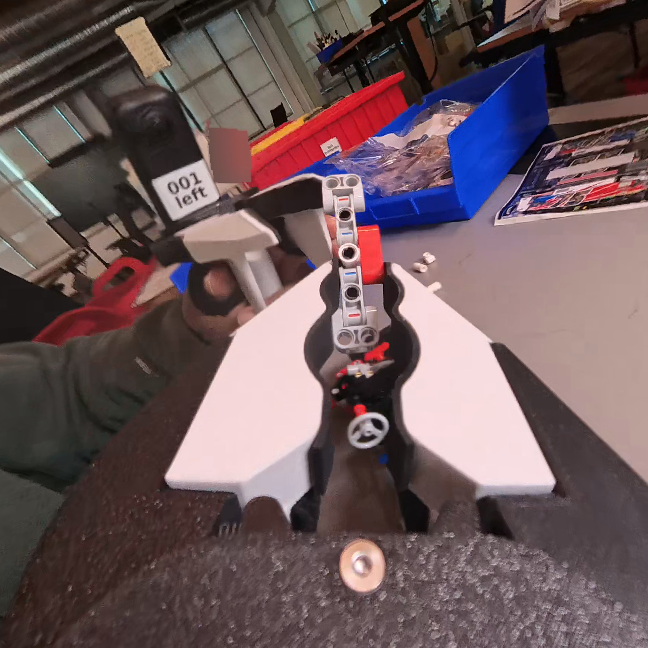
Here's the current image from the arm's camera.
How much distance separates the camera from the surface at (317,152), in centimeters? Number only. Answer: 78.9
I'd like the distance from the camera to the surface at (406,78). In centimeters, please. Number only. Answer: 436.5
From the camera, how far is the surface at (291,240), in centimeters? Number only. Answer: 23.6
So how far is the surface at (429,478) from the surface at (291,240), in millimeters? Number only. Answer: 187
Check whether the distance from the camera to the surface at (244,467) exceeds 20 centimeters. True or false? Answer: false
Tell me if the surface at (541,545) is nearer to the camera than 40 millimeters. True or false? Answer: false
